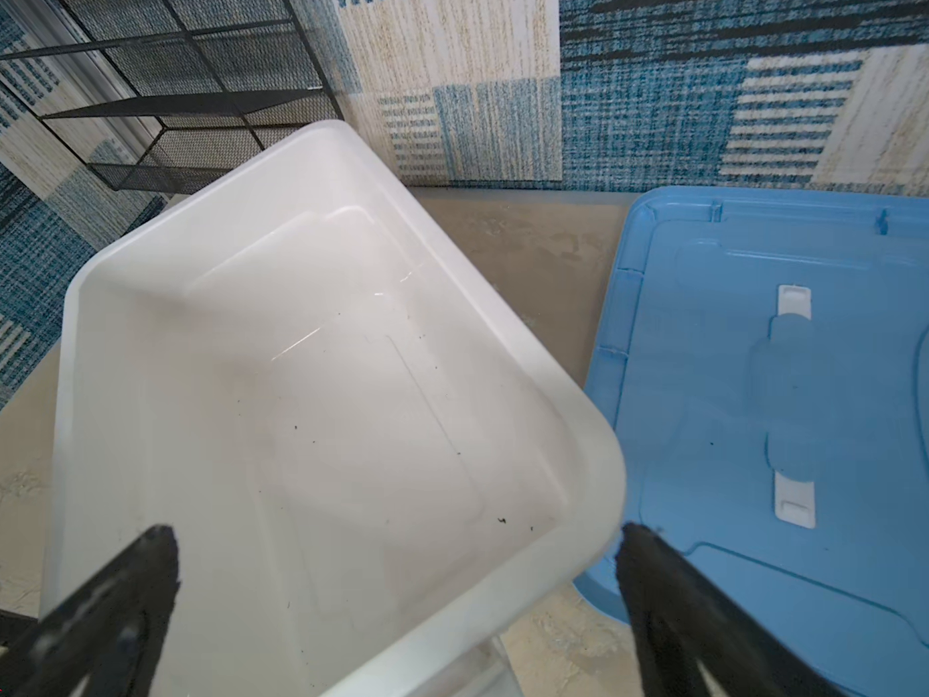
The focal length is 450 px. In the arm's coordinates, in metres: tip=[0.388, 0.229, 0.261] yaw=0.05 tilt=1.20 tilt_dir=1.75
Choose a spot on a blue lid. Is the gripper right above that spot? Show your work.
Blue lid: at (806, 391)
Where the gripper would land: (456, 611)
Gap right in the image ≈ 0.212 m
Gap up in the image ≈ 0.128 m
Image right, in the arm's axes = (cos(yaw), sin(yaw)) = (cos(0.05), sin(0.05)) = (0.999, 0.050)
Image up, in the arm's axes = (-sin(yaw), cos(yaw)) = (-0.050, 0.999)
Move = gap right · image right + gap up · image up = 0.212 · (0.999, 0.050) + 0.128 · (-0.050, 0.999) = (0.205, 0.138) m
Target = tip + move = (0.388, 0.229) + (0.205, 0.138) = (0.593, 0.367) m
Distance to move = √(0.205² + 0.138²) = 0.247 m
Lined up (within 0.02 m)? 0.247 ≥ 0.02, so no
